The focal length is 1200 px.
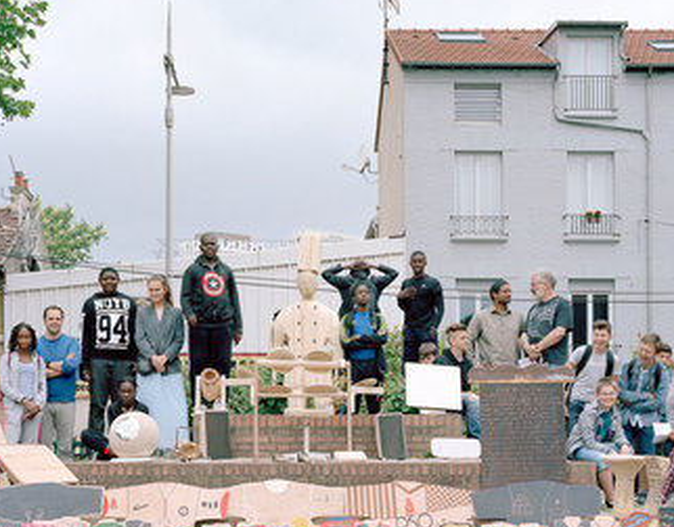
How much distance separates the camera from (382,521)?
32.7 ft

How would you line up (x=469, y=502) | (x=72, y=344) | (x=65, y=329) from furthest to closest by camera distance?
(x=65, y=329)
(x=72, y=344)
(x=469, y=502)

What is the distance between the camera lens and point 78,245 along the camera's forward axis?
6824 cm

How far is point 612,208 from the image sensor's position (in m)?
31.3

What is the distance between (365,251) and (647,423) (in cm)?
1587

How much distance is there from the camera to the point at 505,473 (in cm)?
1246

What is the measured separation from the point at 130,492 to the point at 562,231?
2170 cm

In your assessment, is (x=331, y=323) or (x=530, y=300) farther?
(x=530, y=300)

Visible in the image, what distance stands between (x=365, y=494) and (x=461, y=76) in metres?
21.1

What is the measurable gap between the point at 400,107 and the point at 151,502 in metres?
22.2

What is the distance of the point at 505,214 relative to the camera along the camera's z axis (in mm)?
31096

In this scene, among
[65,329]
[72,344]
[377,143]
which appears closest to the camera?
[72,344]

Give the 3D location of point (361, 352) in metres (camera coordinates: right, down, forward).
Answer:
(0.29, 1.06, 14.19)

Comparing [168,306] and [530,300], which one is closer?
[168,306]

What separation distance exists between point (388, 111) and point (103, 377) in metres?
23.2

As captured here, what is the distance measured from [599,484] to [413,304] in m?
3.20

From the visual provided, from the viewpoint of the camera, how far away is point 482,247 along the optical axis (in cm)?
3097

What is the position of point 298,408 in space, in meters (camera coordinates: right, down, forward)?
(-0.46, 1.73, 14.16)

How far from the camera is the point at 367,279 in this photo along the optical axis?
46.6 feet

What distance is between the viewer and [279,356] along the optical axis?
13.8 metres

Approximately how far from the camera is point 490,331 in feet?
45.8

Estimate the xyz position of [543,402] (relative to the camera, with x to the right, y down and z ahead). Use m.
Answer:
(2.19, 1.47, 12.56)
